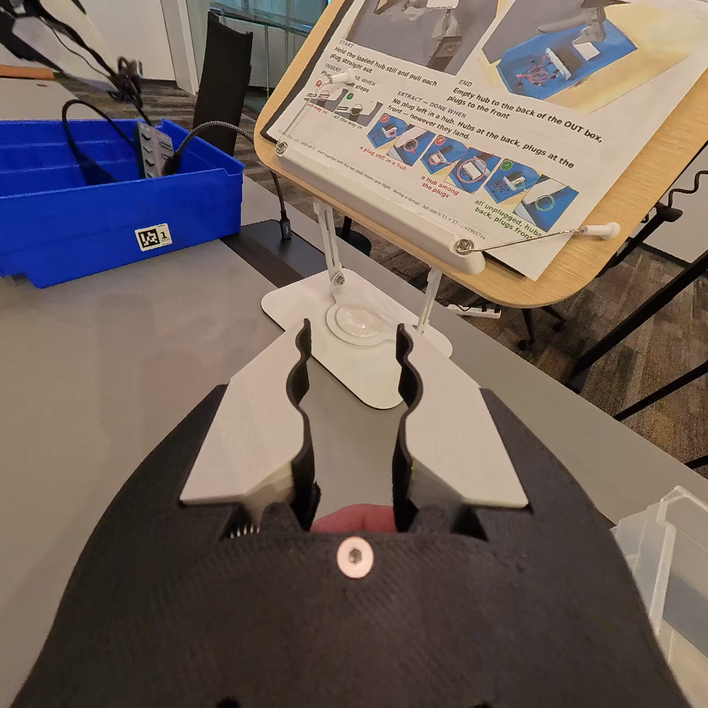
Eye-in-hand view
point <668, 656> depth from viewpoint (cm)	21.9
point <595, 331> depth from viewpoint (cm)	197.8
point <254, 452> depth from viewpoint (cm)	7.2
point <153, 285> depth from viewpoint (cm)	37.6
